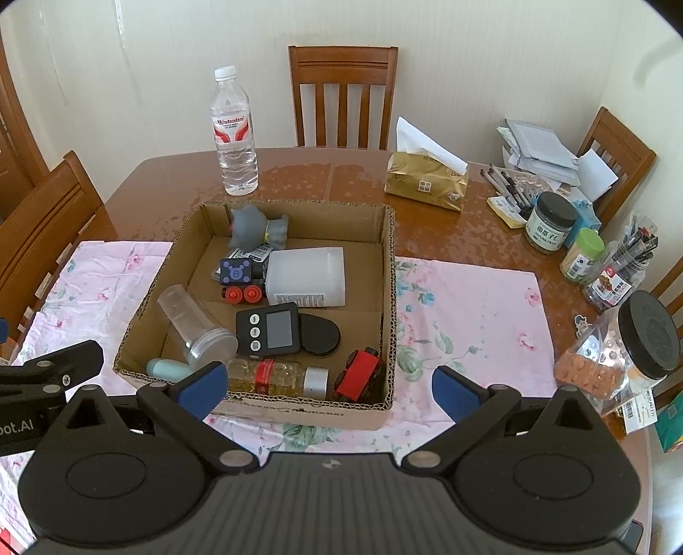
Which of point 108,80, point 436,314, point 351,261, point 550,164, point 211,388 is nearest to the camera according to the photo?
point 211,388

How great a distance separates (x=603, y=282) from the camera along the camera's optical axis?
1.071 feet

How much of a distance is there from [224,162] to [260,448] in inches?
16.49

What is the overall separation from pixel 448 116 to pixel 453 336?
1.097 m

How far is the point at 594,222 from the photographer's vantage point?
368mm

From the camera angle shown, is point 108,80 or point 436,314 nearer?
point 436,314

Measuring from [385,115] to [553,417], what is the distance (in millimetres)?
1191

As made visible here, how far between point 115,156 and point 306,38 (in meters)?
1.155

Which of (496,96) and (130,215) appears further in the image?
(496,96)

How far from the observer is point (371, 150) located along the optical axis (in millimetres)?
604

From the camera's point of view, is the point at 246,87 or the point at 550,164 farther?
the point at 246,87

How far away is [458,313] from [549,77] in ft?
4.020

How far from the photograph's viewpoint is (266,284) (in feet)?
1.073

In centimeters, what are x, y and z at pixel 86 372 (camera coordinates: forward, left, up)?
(12.1, 12.2, -4.0)

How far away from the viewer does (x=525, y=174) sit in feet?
1.796

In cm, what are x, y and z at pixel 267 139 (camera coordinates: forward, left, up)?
(123.0, 27.1, 65.6)

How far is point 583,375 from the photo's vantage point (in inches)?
10.49

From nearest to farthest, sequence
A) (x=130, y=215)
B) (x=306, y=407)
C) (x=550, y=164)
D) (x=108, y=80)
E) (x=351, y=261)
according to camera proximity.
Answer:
(x=306, y=407)
(x=351, y=261)
(x=130, y=215)
(x=550, y=164)
(x=108, y=80)

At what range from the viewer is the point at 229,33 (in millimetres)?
848

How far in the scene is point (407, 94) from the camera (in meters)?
1.019

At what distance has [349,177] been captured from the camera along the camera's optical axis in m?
0.537

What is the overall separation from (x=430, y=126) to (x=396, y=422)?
1200 millimetres

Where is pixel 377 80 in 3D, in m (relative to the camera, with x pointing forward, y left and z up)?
(0.944, -0.168, 0.756)
